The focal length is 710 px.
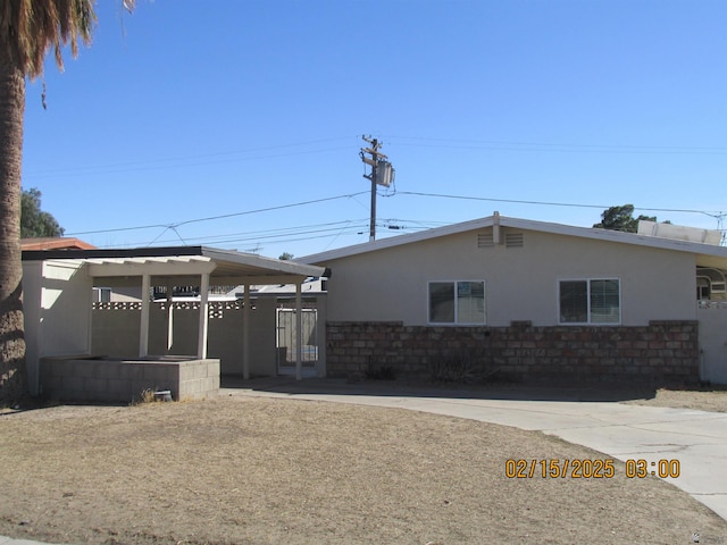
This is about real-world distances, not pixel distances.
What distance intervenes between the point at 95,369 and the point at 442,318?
25.1ft

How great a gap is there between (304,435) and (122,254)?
5343mm

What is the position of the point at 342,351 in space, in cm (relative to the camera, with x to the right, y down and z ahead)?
(-50, 189, 1714)

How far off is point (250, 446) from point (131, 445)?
1.41m

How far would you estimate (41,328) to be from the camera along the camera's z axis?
41.7 feet

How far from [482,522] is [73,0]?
34.7ft

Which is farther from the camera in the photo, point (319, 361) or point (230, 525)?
point (319, 361)

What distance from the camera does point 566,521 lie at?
544cm

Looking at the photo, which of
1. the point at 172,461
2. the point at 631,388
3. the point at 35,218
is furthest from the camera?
the point at 35,218

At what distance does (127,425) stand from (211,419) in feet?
3.66

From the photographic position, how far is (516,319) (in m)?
15.8

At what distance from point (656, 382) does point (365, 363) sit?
21.0 ft

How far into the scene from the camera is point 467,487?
639cm

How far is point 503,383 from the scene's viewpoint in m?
15.5

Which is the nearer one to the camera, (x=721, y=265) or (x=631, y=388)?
(x=631, y=388)

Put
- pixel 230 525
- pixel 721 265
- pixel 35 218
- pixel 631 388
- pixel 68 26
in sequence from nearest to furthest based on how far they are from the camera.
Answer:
pixel 230 525
pixel 68 26
pixel 631 388
pixel 721 265
pixel 35 218

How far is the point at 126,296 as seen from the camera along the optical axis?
29.8m

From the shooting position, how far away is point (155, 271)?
1341 cm

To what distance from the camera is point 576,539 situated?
5.04m

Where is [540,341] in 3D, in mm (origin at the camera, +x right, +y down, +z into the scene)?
(3859, 1501, 15609)

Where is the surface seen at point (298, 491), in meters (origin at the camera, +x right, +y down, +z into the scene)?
(-0.57, 1.92, 6.28)

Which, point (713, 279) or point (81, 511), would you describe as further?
point (713, 279)

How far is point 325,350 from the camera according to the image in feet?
56.8
